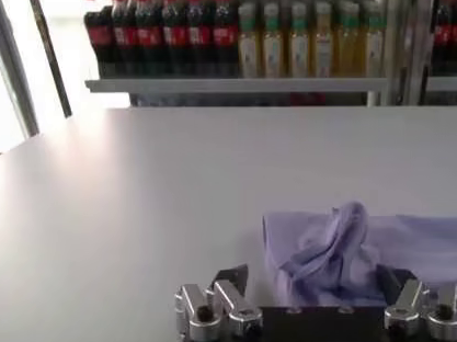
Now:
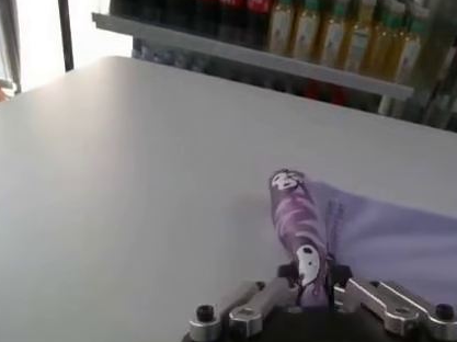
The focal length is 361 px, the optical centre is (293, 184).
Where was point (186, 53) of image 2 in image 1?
[176, 96]
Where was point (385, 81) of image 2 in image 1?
[358, 78]
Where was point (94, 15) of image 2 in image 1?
[87, 82]
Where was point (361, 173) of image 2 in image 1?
[295, 157]
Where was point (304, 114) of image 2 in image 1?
[252, 120]
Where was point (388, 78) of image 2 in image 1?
[360, 74]
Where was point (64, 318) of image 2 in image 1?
[18, 293]
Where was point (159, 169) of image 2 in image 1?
[111, 185]
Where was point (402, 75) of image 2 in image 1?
[372, 68]
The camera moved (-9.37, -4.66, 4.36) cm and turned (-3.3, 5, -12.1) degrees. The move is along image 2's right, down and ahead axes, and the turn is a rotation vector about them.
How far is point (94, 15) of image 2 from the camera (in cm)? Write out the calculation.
Match in image 1: (87, 82)
Lens distortion: small
Corrected for the turn = (87, 82) rotated by (3.3, -5, 12.1) degrees = (69, 5)
Shift in x = 69 - 94 = -25 px
Pixels from centre = 69 - 293 = -224 px
Depth = (focal length · move right - pixels from centre · move ahead) / shift = (361 · (-9.37) - (-224) · 4.36) / (-25) = (-3382.57 - (-976.64)) / (-25) = -2405.93 / (-25) = 96.2 cm
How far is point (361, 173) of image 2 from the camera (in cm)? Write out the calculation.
Match in image 1: (295, 157)
Lens distortion: small
Corrected for the turn = (295, 157) rotated by (3.3, -5, 12.1) degrees = (271, 134)
Shift in x = 271 - 361 = -90 px
Pixels from centre = 271 - 293 = -22 px
Depth = (focal length · move right - pixels from centre · move ahead) / shift = (361 · (-9.37) - (-22) · 4.36) / (-90) = (-3382.57 - (-95.92)) / (-90) = -3286.65 / (-90) = 36.5 cm
